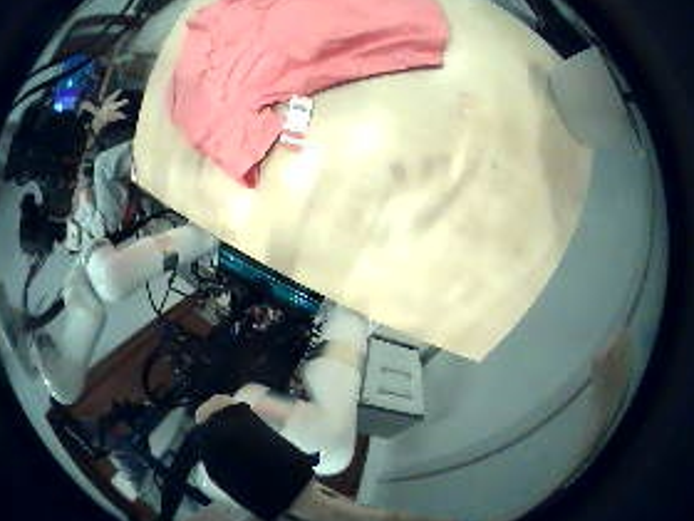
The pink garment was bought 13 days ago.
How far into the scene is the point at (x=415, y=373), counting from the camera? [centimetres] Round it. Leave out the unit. 109
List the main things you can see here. A pink garment with a white tag, a pale tabletop, white robot arms, dark cables and a grey box-like unit.
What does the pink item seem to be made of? Fabric
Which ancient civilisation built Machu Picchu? The Inca
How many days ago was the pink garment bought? 13 days
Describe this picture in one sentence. A fisheye view shows a pink garment lying on a pale tabletop, with white robot arms and a tangle of dark cables beside it.
